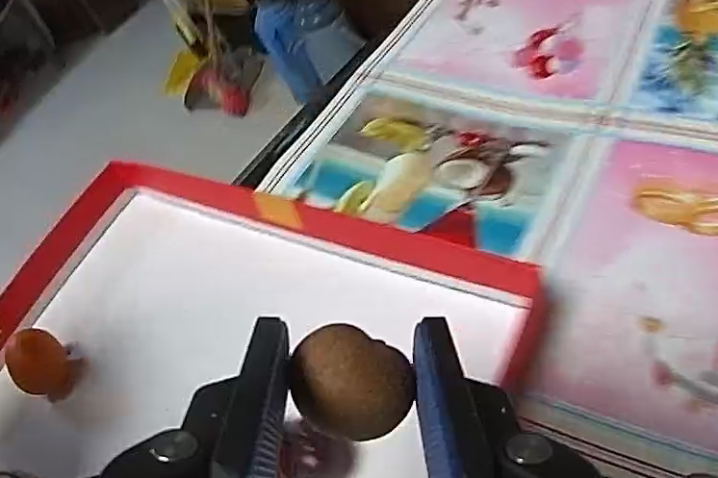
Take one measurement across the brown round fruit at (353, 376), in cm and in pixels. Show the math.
Physical size ≈ 2.1 cm
Endpoints: (324, 431), (374, 339)
Size in pixels = √((374 − 324)² + (431 − 339)²) = 105 px
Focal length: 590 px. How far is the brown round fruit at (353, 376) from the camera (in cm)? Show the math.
Depth = focal length × physical size ÷ size in pixels = 590 × 2.1 ÷ 105 = 11.8 cm
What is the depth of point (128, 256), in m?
0.308
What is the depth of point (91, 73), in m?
3.053
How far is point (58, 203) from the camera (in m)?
2.142
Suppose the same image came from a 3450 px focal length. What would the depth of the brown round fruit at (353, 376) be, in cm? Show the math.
Depth = focal length × physical size ÷ size in pixels = 3450 × 2.1 ÷ 105 = 69.0 cm
